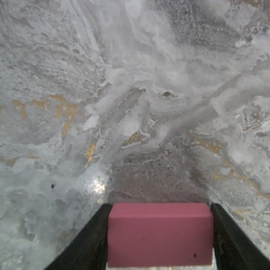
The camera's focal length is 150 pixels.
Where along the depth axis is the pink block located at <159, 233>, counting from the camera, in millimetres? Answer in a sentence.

The estimated depth of the pink block located at <159, 233> from the camera is 81 mm.

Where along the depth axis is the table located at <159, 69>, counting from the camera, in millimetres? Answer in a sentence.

The estimated depth of the table located at <159, 69> from the camera is 90 mm.

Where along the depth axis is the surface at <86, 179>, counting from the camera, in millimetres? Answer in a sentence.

The estimated depth of the surface at <86, 179> from the camera is 102 mm.

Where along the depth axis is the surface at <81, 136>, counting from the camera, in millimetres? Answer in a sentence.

The estimated depth of the surface at <81, 136> from the camera is 100 mm.

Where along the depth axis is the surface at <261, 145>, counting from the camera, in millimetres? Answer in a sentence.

The estimated depth of the surface at <261, 145> from the camera is 85 mm.

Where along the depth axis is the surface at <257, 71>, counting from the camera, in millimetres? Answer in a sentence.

The estimated depth of the surface at <257, 71> from the camera is 82 mm.

